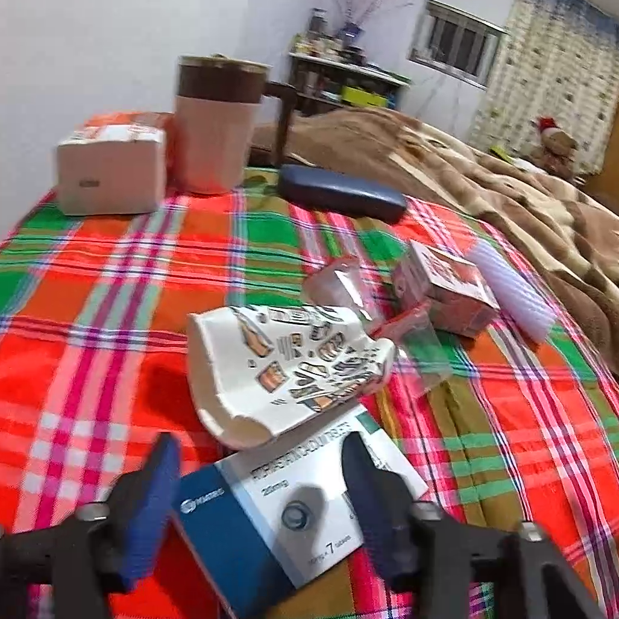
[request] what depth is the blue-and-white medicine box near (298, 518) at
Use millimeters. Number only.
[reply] 120
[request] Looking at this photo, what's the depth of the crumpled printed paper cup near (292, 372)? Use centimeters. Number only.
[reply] 16.3
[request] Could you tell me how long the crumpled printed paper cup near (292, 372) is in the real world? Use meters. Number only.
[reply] 0.090
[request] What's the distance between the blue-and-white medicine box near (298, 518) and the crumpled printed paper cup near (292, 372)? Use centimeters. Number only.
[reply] 6.5
